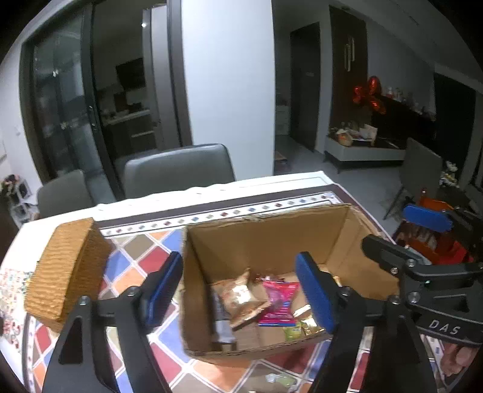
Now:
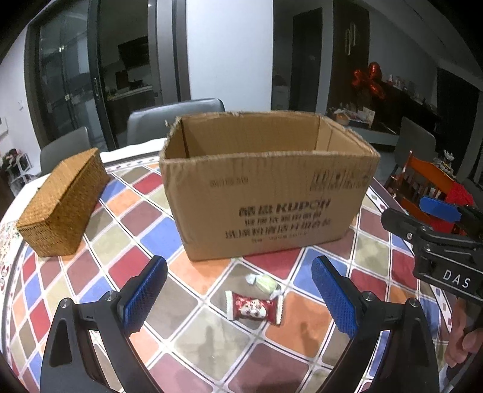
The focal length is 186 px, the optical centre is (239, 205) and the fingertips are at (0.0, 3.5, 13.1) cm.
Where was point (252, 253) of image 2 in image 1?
[271, 354]
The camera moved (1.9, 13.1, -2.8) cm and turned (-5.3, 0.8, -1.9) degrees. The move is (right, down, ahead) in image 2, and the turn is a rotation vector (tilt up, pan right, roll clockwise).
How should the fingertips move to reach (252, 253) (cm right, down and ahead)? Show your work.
Match in image 1: (271, 354)
Lens distortion: too large to triangulate
Depth by eye: about 24.3 cm
Right of the camera: about 1.8 cm
Down from the camera: about 6.5 cm
Offset = (right, down, depth) - fingertips = (1.8, 6.5, 24.3) - (0.0, 3.5, 13.1) = (1.8, 3.0, 11.2) cm
Would closing now pinch that exact spot? no
